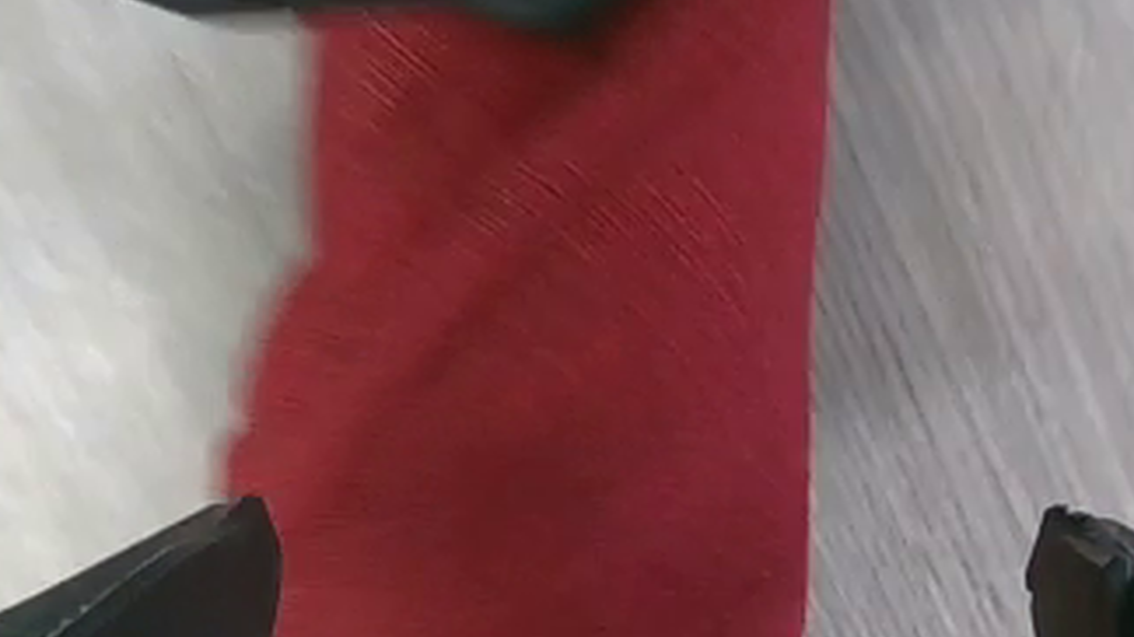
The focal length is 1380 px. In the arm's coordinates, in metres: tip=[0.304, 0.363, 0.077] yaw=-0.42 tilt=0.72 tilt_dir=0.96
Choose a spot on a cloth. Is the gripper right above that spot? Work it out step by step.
Cloth: pixel (523, 439)
Spot straight below the gripper: (634, 508)
Offset right in the picture ≈ -0.014 m
Offset up in the picture ≈ 0.008 m
Picture right, in the arm's axes = (cos(yaw), sin(yaw)) = (cos(-0.42), sin(-0.42)) = (0.913, -0.408)
Picture up, in the arm's axes = (-sin(yaw), cos(yaw)) = (0.408, 0.913)
Move = offset right × picture right + offset up × picture up = -0.014 × (0.913, -0.408) + 0.008 × (0.408, 0.913) = (-0.010, 0.013) m
Target = tip + move = (0.304, 0.363) + (-0.010, 0.013) = (0.294, 0.376) m
Length of the move = √((-0.010)² + 0.013²) = 0.016 m
Lined up (within 0.02 m)? 0.016 < 0.02, so yes
